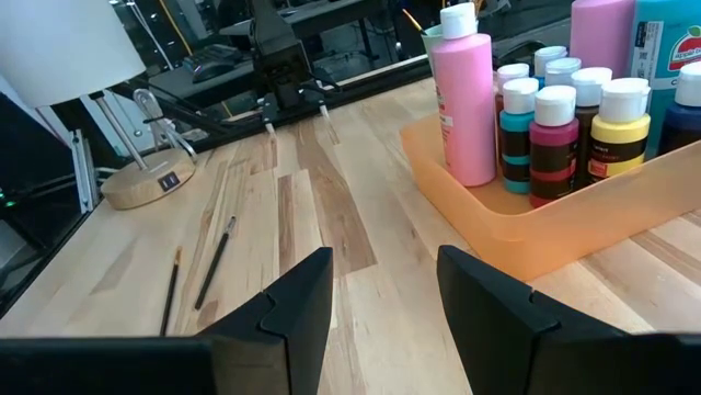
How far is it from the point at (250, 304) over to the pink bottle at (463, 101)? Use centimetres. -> I'd say 28.7 cm.
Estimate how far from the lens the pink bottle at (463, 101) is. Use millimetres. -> It's roughly 310 mm from the lens.
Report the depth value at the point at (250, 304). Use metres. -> It's about 0.068 m away.
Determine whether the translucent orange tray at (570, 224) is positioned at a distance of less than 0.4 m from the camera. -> Yes
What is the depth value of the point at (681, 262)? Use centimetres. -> Approximately 23.1 cm.
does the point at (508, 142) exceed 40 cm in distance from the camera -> No
